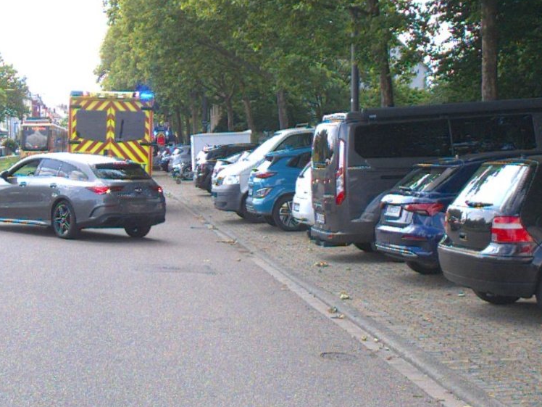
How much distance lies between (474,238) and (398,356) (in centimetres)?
200

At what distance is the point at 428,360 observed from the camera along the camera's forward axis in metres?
8.91

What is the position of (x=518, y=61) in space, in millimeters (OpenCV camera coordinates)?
(7878, -4346, 38045)

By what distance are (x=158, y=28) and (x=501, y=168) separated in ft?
155

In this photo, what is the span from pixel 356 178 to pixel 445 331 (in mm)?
6417

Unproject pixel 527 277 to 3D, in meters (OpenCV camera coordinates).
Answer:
(2.22, 0.61, 10.45)

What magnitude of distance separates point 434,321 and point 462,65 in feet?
88.4

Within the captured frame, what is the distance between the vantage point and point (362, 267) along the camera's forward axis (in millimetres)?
15685

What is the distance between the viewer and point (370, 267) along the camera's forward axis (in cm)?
1568

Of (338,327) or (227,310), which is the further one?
(227,310)

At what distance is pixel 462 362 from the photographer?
28.8 feet

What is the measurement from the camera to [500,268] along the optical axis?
10688 mm

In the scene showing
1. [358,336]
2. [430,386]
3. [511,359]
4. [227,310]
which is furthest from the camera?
[227,310]

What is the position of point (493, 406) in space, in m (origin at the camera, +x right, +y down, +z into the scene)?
(1.37, 1.20, 7.48)

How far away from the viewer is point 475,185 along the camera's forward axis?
1165 centimetres

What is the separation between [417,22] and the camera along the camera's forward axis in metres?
36.0

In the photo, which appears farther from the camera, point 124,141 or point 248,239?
point 124,141

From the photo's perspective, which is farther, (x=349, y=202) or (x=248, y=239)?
(x=248, y=239)

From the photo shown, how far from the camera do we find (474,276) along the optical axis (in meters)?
10.9

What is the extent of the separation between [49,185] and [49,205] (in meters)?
0.37

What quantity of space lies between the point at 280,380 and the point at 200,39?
5457 centimetres

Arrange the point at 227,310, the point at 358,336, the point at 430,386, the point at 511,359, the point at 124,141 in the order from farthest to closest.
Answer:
the point at 124,141 → the point at 227,310 → the point at 358,336 → the point at 511,359 → the point at 430,386

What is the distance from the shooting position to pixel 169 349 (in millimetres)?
9280
